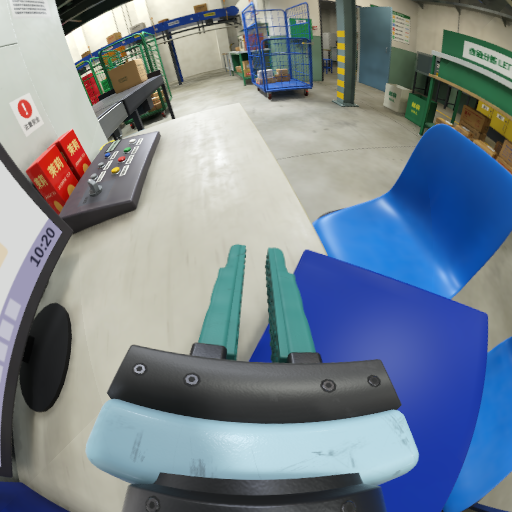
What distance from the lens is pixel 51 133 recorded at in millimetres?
410

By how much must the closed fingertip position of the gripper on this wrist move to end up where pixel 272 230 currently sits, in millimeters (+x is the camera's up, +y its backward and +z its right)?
(37, -154, 24)

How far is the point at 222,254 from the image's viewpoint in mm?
308

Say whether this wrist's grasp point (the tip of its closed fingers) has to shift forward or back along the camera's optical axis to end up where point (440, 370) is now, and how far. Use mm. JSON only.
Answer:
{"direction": "back", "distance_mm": 36}

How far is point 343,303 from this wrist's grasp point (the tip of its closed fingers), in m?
0.091

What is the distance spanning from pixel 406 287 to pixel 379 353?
74 mm

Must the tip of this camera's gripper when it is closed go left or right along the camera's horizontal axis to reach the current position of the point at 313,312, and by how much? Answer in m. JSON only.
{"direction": "right", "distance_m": 0.050}

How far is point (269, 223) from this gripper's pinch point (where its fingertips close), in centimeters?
17.1

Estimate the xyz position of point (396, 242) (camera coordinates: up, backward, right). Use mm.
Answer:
(46, -659, 475)

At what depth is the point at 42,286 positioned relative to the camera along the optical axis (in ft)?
0.746

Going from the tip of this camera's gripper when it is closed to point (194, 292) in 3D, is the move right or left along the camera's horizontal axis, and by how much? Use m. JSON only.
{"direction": "left", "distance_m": 0.078}

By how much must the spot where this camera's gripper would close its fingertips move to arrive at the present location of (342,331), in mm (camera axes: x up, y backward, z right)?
(-63, -5, 73)

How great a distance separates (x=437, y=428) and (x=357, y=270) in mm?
173

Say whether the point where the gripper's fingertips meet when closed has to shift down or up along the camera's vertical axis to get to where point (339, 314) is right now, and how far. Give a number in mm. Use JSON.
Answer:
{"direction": "down", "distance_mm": 51}

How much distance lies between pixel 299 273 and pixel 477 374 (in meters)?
0.216

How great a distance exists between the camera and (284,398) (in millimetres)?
49

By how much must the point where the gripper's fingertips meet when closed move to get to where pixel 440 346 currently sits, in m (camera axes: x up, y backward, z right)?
(-0.082, 0.023, 0.168)

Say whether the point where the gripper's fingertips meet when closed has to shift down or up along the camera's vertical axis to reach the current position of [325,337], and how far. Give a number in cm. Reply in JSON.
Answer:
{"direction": "down", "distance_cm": 6.7}

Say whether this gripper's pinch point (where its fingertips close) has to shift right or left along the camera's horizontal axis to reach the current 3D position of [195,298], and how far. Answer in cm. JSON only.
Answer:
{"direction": "left", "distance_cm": 7.6}

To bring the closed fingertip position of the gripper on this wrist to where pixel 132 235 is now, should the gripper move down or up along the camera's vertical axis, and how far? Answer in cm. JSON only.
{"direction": "up", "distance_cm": 3.7}
